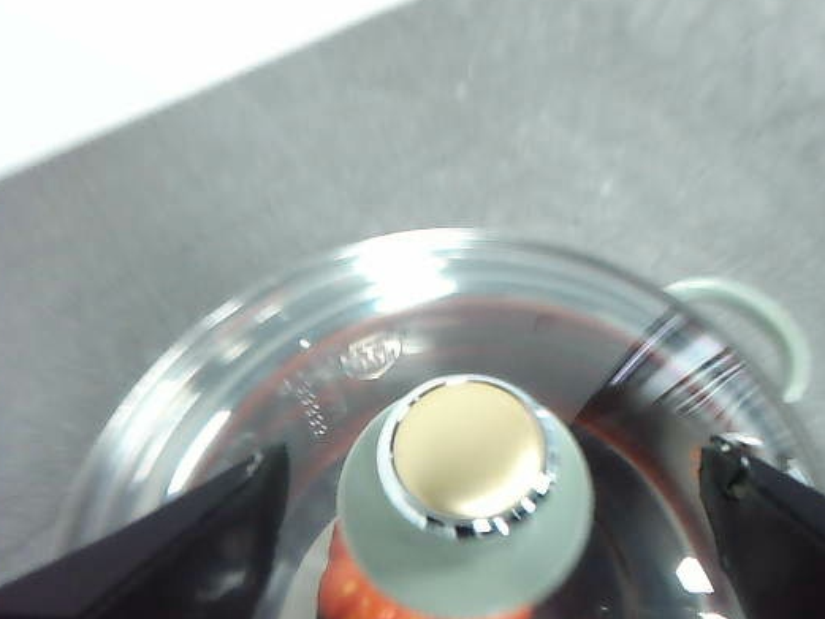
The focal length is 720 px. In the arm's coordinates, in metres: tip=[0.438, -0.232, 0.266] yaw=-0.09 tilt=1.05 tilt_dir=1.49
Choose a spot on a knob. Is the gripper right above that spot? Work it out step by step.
Knob: pixel (466, 505)
Going straight down, the gripper lands at: (503, 605)
Offset right in the picture ~ -0.009 m
Offset up in the picture ~ 0.017 m
Picture right, in the arm's axes = (cos(yaw), sin(yaw)) = (cos(-0.09), sin(-0.09)) = (0.996, -0.090)
Picture up, in the arm's axes = (-sin(yaw), cos(yaw)) = (0.090, 0.996)
Move = offset right * picture right + offset up * picture up = -0.009 * (0.996, -0.090) + 0.017 * (0.090, 0.996) = (-0.007, 0.018) m
Target = tip + move = (0.438, -0.232) + (-0.007, 0.018) = (0.431, -0.214) m
Distance to move = sqrt((-0.007)**2 + 0.018**2) = 0.019 m
Lined up (within 0.02 m)? 0.019 < 0.02, so yes
